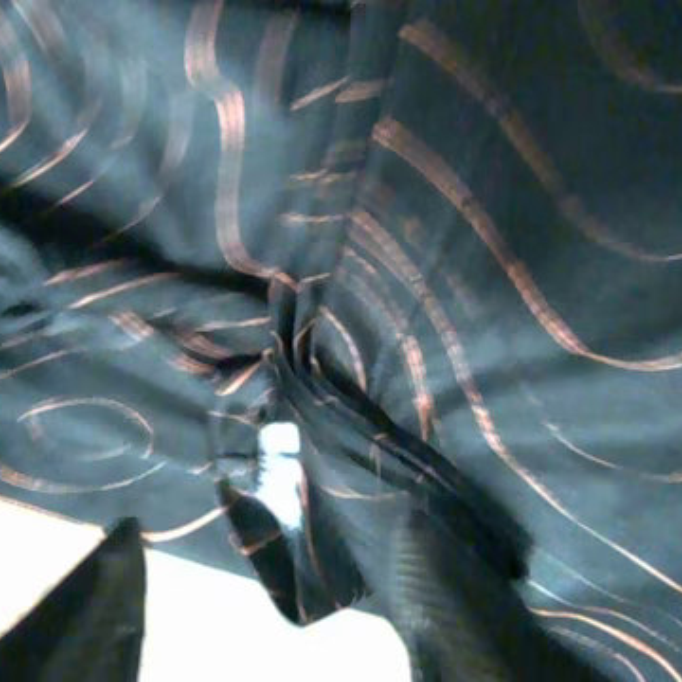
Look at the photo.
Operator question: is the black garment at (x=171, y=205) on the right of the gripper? no
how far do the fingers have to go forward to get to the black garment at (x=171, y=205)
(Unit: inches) about 2.7in
